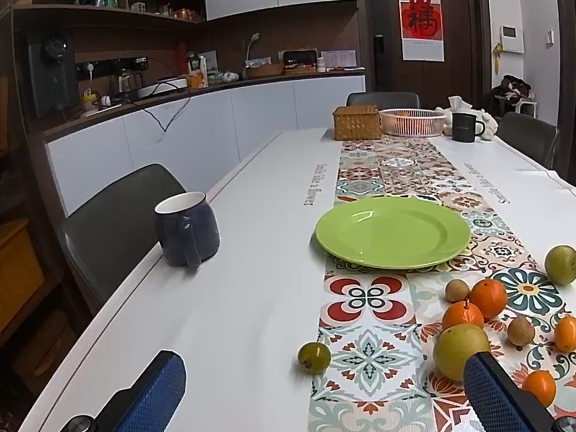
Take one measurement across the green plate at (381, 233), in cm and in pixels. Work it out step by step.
Physical size ≈ 21.5 cm
Edges: (315, 233), (469, 233)
Size in pixels = 469 - 315 = 154 px
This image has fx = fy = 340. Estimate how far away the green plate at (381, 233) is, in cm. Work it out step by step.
Distance = focal length · physical size / size in pixels = 340 · 21.5 / 154 = 47.5 cm
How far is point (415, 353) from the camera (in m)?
0.294
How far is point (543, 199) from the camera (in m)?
0.584
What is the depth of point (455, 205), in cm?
57.3
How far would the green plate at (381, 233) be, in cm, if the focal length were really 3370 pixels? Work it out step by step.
Distance = focal length · physical size / size in pixels = 3370 · 21.5 / 154 = 470.5 cm
